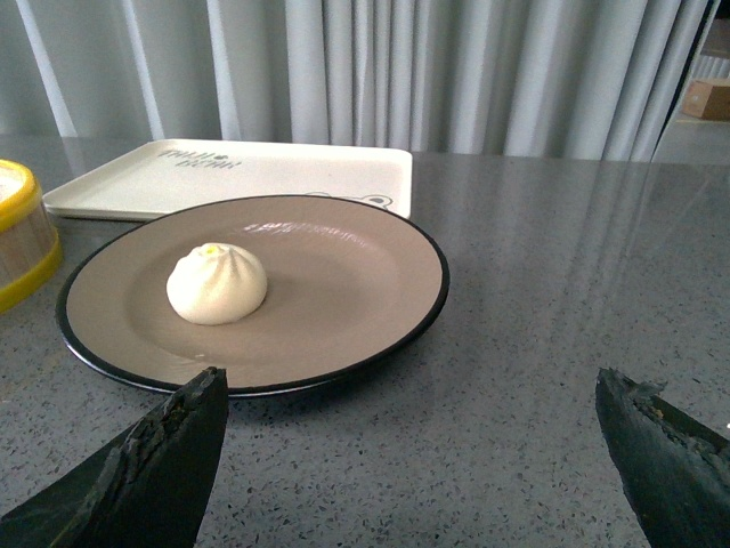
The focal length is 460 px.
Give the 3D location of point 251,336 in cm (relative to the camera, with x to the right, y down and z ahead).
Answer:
(-6.5, 3.2, 26.0)

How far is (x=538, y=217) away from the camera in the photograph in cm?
48.4

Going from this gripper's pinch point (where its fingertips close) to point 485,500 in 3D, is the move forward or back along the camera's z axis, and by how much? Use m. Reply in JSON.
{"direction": "forward", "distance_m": 0.097}

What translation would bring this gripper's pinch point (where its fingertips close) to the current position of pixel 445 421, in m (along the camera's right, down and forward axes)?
(0.034, 0.051, 0.135)

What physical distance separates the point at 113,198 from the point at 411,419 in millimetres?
444

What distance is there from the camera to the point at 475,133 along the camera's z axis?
68.8 centimetres

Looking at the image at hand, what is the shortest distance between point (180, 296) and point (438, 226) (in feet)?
0.906

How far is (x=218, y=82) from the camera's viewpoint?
669 millimetres

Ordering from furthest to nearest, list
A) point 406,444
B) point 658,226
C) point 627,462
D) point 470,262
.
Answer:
1. point 658,226
2. point 470,262
3. point 406,444
4. point 627,462

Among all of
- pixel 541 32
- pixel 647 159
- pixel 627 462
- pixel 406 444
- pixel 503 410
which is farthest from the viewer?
pixel 647 159

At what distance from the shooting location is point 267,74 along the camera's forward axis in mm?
680

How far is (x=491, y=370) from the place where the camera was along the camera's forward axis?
0.270 m

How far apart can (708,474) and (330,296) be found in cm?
24.4

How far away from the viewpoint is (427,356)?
28.1cm

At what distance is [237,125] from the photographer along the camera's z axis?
69.6cm

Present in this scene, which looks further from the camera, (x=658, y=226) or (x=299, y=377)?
(x=658, y=226)

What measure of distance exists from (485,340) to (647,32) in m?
0.547

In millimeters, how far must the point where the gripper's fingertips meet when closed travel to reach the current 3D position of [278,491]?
131

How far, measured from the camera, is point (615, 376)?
9.5 centimetres

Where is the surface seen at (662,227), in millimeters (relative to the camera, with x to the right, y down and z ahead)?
(304, -53, 462)

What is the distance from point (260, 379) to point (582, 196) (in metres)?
0.485

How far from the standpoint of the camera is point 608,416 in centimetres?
9.5

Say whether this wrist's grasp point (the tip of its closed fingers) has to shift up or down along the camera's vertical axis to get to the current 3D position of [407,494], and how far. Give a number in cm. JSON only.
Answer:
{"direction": "down", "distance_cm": 7.2}

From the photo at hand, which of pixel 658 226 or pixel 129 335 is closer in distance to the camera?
pixel 129 335

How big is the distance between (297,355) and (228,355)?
3.7 centimetres

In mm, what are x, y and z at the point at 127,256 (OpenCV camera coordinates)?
(-153, -15, 291)

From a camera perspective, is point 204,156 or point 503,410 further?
point 204,156
